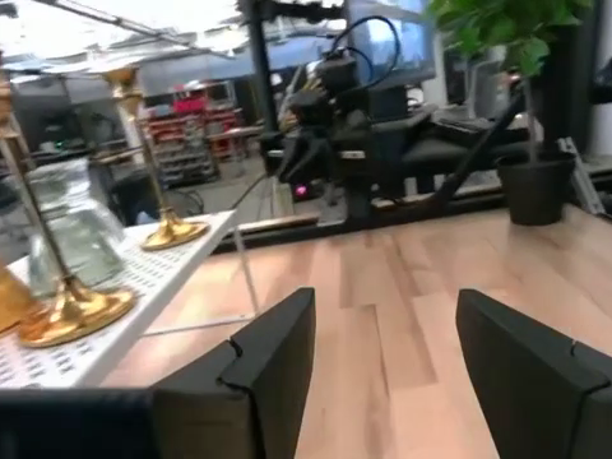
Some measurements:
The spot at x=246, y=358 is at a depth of 0.068m.
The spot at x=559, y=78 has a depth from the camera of 0.661m.
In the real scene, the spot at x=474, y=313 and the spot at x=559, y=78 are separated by 0.747m, point to point.
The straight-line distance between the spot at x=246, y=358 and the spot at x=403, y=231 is 0.674m.
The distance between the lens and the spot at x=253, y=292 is 0.586m.
